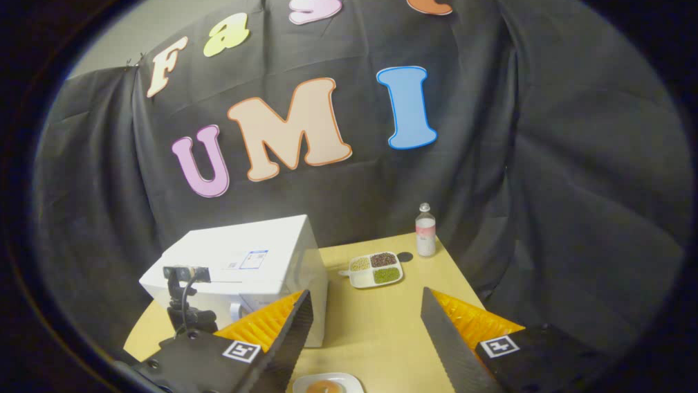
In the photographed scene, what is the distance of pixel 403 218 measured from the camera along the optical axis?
2.462 feet

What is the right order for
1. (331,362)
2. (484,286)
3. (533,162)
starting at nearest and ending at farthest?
(331,362)
(533,162)
(484,286)

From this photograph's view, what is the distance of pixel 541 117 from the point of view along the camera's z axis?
17.62 inches

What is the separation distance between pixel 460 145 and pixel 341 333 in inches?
27.68

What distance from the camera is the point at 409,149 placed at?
0.656 meters

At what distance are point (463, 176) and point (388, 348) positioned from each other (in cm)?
63.6

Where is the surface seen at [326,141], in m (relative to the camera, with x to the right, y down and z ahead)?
(-0.069, -0.189, 0.649)

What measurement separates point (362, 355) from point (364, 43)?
93.3 cm

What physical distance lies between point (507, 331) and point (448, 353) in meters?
0.032

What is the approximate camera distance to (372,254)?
0.688 meters

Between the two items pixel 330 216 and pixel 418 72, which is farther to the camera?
pixel 330 216

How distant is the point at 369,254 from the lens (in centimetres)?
69.0

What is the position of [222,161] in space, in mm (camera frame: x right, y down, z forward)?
(-458, -144, 693)

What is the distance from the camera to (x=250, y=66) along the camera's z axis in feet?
1.847

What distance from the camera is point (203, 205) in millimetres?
761

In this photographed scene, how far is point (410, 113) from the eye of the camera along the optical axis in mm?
609

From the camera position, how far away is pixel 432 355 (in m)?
0.304

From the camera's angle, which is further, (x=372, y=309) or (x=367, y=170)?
(x=367, y=170)

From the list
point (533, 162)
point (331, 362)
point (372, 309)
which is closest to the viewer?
point (331, 362)

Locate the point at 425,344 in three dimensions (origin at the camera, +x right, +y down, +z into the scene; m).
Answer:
(0.151, 0.346, 0.335)

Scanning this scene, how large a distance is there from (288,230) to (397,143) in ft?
1.401

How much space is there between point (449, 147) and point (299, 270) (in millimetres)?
593

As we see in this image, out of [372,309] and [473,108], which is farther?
[473,108]
